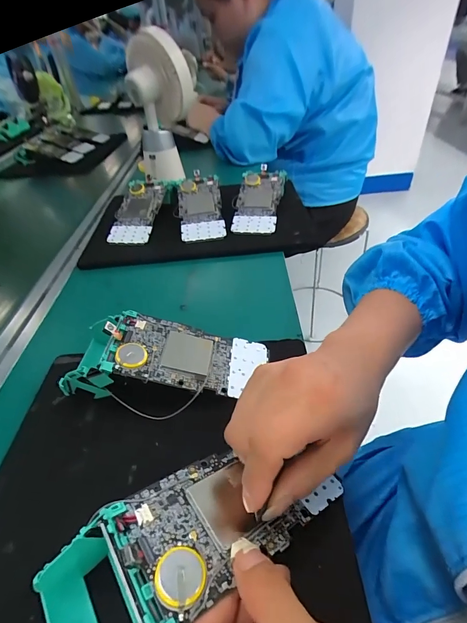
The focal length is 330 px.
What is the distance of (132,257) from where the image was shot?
0.479 meters

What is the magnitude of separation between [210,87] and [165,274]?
6.552 ft

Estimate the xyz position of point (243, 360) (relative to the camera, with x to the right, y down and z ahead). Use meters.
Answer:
(0.009, 0.044, 0.300)

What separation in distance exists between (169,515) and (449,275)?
0.882 ft

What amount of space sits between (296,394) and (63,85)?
1816 millimetres

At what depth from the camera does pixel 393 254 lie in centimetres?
29.2

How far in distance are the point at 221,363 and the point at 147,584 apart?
0.520ft

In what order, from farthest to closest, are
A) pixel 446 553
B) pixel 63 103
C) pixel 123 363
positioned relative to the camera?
pixel 63 103
pixel 123 363
pixel 446 553

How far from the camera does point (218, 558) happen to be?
17.1 centimetres

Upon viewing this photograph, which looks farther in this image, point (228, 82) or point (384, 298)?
point (228, 82)

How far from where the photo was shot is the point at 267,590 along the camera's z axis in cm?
14.5

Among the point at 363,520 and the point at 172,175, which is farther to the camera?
the point at 172,175

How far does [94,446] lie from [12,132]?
4.927ft

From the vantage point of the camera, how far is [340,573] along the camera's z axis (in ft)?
0.608

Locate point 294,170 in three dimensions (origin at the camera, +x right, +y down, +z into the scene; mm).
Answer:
(172, -396, 941)

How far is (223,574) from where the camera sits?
0.542 feet

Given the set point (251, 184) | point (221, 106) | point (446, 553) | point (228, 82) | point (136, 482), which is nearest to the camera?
point (446, 553)

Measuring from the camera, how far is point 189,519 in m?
0.185

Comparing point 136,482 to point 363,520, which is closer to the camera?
point 136,482

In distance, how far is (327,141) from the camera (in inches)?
35.26

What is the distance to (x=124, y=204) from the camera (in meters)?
0.544

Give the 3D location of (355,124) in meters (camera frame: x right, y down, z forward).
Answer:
(0.317, -0.486, 0.868)
